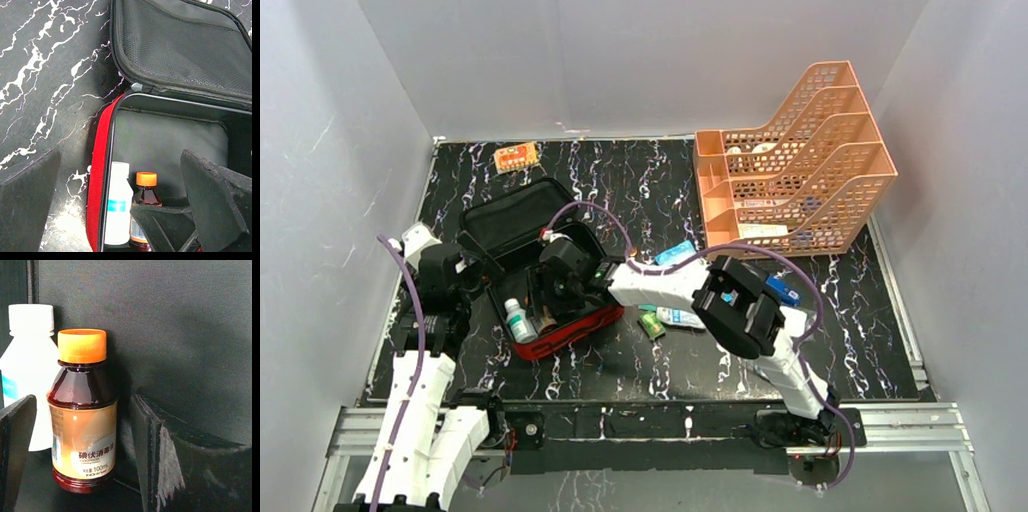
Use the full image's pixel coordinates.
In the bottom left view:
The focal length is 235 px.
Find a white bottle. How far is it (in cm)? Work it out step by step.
Position in the image: (26, 370)
Edges: (22, 304), (40, 450)
Apparent span = √((40 - 22)² + (450 - 304)²) = 147 px
Actual span ≈ 10.0 cm
Distance = focal length · actual span / apparent span = 235 · 10.0 / 147 = 16.0 cm
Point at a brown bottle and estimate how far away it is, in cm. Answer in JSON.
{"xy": [82, 428], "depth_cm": 13.0}
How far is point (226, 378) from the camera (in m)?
0.124
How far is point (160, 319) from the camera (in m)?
0.135
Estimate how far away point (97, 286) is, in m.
0.152
